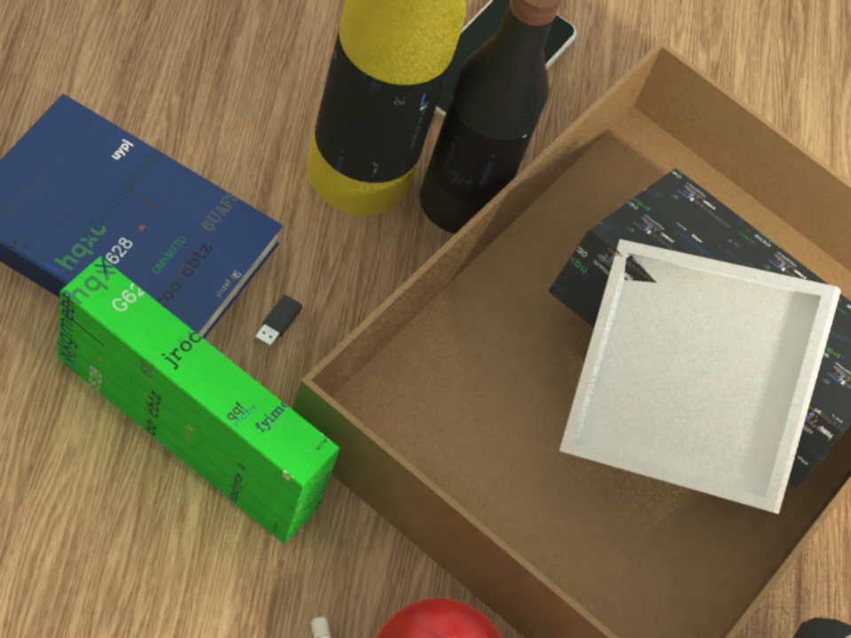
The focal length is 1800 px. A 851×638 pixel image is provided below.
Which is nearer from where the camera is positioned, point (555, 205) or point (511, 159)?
point (511, 159)

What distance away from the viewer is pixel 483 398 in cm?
121.2

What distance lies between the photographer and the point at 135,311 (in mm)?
1098

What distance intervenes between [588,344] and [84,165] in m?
0.366

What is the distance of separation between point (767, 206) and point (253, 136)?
38.4cm

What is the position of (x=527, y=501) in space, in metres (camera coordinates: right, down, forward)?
(0.067, 0.120, 1.179)

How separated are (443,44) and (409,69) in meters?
0.027

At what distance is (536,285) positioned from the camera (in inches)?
49.88

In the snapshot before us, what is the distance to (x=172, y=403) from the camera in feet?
3.610

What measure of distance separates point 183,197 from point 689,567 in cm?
41.9

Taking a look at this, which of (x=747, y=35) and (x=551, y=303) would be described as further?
(x=747, y=35)

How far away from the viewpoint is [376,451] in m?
1.104

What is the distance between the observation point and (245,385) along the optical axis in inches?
42.81

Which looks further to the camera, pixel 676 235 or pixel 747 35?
pixel 747 35

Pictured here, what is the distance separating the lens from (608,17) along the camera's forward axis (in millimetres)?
1414

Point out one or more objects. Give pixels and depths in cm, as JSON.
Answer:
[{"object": "box", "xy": [193, 400], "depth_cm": 107.8}, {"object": "USB stick", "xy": [278, 321], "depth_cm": 120.6}]

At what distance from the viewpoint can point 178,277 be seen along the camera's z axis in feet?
3.901

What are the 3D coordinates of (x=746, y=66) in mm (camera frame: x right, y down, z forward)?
(253, -198, 1416)
